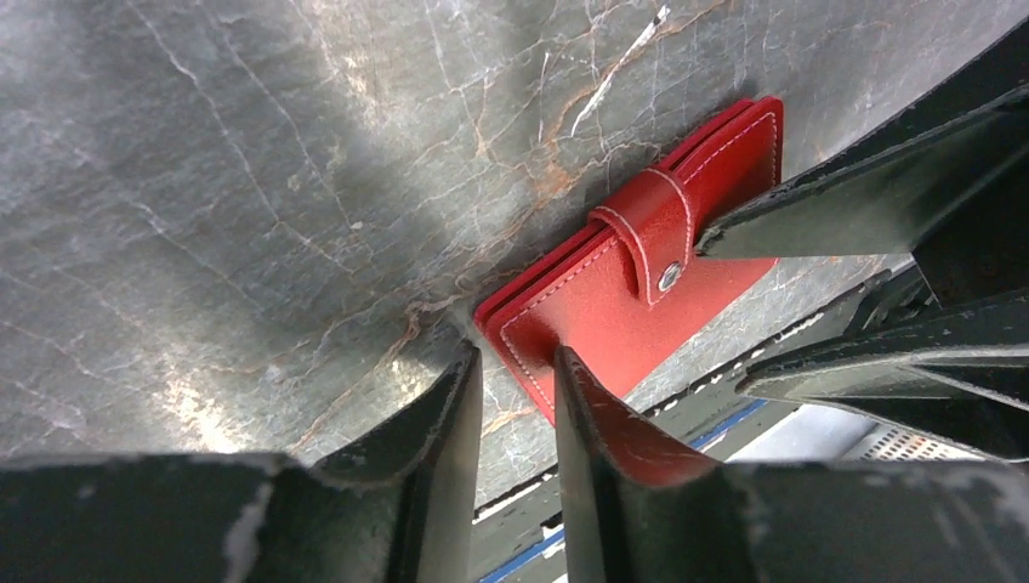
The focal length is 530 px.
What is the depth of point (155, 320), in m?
0.09
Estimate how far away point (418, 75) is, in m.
0.10
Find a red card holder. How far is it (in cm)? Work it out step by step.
Location: (619, 294)
Endpoints: (518, 379), (780, 157)
Size in the image = √((780 - 518)² + (379 - 157)²) = 343 px
Real size ≈ 10.7 cm
Depth = focal length · real size / size in the image = 530 · 10.7 / 343 = 16.5 cm
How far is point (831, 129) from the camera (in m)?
0.19
